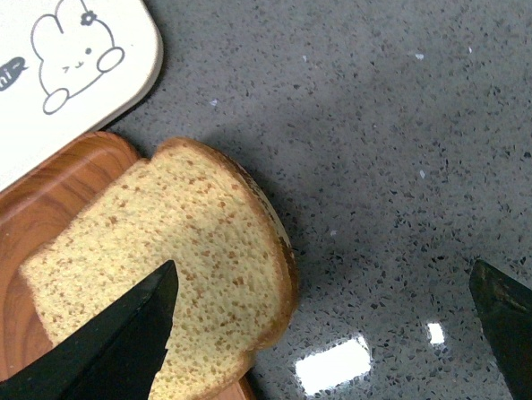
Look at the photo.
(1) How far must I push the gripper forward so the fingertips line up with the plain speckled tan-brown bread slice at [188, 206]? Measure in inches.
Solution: 2
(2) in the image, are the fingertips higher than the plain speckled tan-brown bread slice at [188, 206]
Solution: no
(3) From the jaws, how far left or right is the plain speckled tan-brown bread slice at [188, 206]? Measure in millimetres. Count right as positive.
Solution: -51
